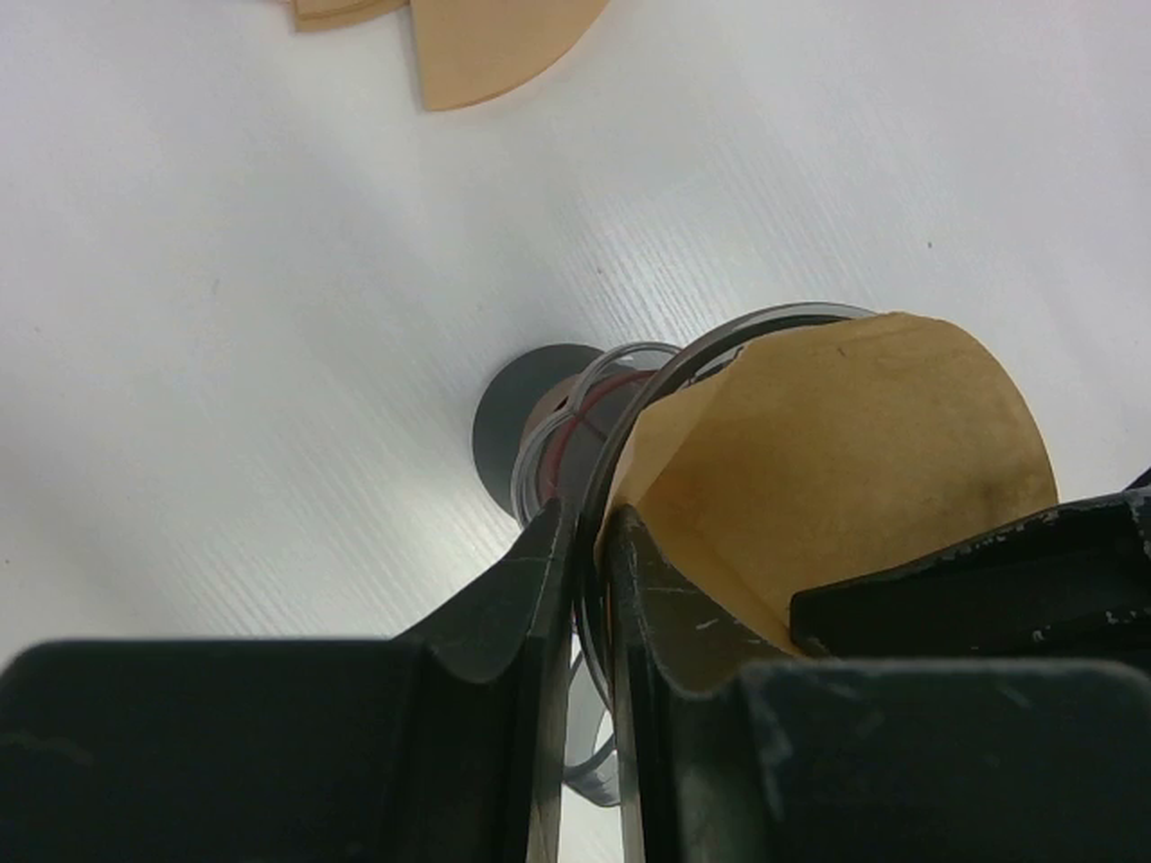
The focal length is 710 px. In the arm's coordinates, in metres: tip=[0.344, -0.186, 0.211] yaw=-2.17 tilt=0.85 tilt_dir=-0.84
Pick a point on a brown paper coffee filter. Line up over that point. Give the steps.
Brown paper coffee filter: pixel (844, 470)
Spot straight below the gripper: (490, 455)
Gap right in the picture ≈ 0.066 m
Gap up in the picture ≈ 0.009 m (measured parallel to the ground, though from here the point appears below the landing spot)
Picture right, in the arm's axes = (cos(yaw), sin(yaw)) = (cos(-2.17), sin(-2.17)) = (-0.564, -0.826)
Picture up, in the arm's axes = (-sin(yaw), cos(yaw)) = (0.826, -0.564)
Move = gap right × picture right + gap up × picture up = 0.066 × (-0.564, -0.826) + 0.009 × (0.826, -0.564) = (-0.030, -0.060) m
Target = tip + move = (0.344, -0.186) + (-0.030, -0.060) = (0.314, -0.246) m
Distance to move = √((-0.030)² + (-0.060)²) = 0.067 m
Lined up before the move (within 0.02 m)? 0.067 ≥ 0.02, so no
